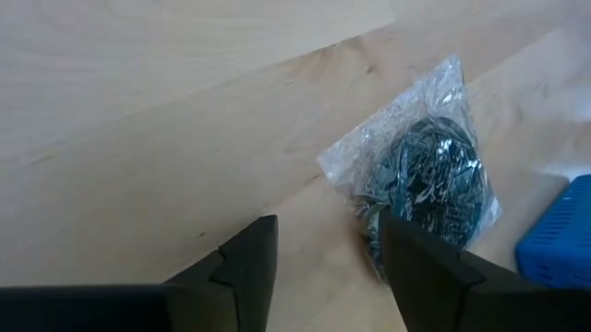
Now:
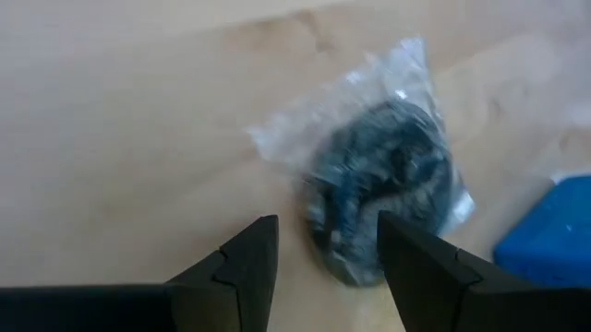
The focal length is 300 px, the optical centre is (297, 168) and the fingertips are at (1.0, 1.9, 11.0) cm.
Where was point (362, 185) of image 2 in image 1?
[404, 199]
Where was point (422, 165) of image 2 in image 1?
[456, 175]
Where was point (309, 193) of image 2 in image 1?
[362, 209]
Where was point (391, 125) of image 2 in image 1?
[430, 141]
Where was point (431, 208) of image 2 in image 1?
[464, 216]
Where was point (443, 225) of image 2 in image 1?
[474, 230]
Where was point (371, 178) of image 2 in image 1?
[412, 191]
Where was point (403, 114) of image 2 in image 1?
[440, 129]
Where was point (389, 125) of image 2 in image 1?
[428, 141]
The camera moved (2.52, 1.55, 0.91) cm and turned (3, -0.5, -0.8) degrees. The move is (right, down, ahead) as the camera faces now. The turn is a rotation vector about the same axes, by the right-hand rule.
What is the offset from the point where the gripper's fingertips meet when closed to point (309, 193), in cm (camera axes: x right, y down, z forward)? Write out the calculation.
In image 1: (362, 209)
Lens distortion: small
Corrected for the turn = (362, 209) rotated by (-3, 0.5, 0.8) degrees = (365, 226)
Parallax in x = 365 - 309 = 56 px
Pixels from centre = 365 - 297 = 68 px
Depth = (focal length · move right - pixels from centre · move ahead) / parallax = (300 · 2.52 - 68 · 0.91) / 56 = (756 - 61.88) / 56 = 694.12 / 56 = 12.4 cm
Right of the camera = (x - centre x) · depth / focal length = (309 - 297) · 12.4 / 300 = 0.5 cm
Down from the camera = (y - centre y) · depth / focal length = (193 - 168) · 12.4 / 300 = 1.0 cm
From the fingertips = (right, down, depth) - fingertips = (0.5, 1.0, 12.4) - (1.0, 1.9, 11.0) = (-0.5, -0.9, 1.4) cm
Is that point where the fingertips would close? no
